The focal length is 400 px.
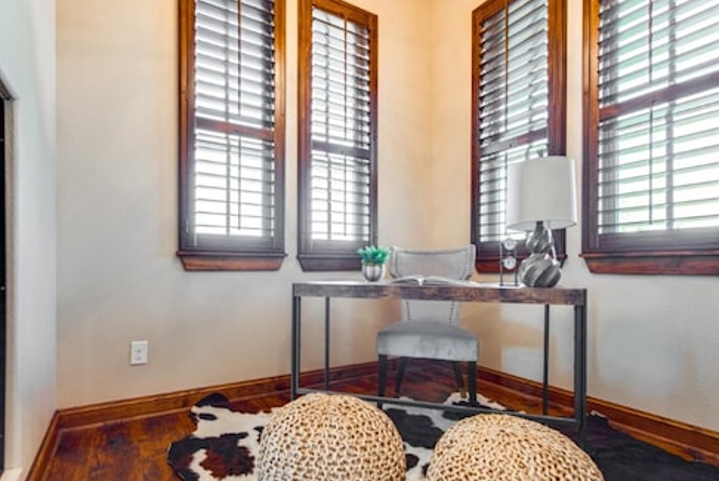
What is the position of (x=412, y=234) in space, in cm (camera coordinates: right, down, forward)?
(40, -4, 322)

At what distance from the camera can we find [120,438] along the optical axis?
1767mm

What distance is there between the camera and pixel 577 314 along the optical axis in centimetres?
170

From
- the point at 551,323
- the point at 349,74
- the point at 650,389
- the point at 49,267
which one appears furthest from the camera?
the point at 349,74

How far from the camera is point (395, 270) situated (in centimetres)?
264

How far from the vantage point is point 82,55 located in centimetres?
201

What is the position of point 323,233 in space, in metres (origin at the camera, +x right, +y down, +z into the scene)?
(-0.26, -0.05, 2.78)

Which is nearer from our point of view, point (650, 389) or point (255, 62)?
point (650, 389)

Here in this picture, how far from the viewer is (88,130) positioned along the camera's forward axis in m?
2.00

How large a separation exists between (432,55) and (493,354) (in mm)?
2353

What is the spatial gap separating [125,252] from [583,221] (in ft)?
8.18

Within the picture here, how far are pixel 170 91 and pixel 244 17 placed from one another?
27.0 inches

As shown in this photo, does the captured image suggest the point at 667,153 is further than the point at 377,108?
No

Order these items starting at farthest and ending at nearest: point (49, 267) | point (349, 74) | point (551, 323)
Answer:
point (349, 74)
point (551, 323)
point (49, 267)

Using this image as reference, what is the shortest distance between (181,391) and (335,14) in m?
2.69

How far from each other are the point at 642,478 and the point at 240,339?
2023 mm

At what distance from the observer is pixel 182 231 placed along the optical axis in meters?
2.21

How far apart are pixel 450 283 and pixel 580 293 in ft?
1.68

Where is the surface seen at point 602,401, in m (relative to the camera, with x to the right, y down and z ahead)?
(1.28, 0.86, 2.18)

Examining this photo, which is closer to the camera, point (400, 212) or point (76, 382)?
point (76, 382)

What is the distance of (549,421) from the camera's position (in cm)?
176

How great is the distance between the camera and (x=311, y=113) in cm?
275

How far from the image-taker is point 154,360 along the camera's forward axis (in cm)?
211
